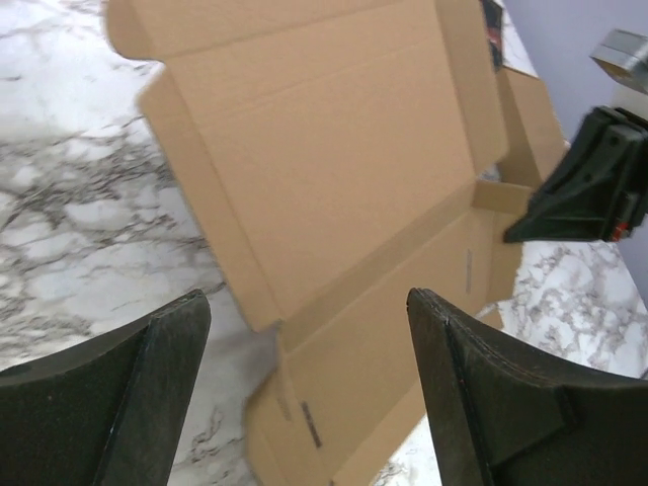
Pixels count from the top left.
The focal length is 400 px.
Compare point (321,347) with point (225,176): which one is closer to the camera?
point (225,176)
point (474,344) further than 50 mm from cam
yes
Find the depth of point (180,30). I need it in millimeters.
165
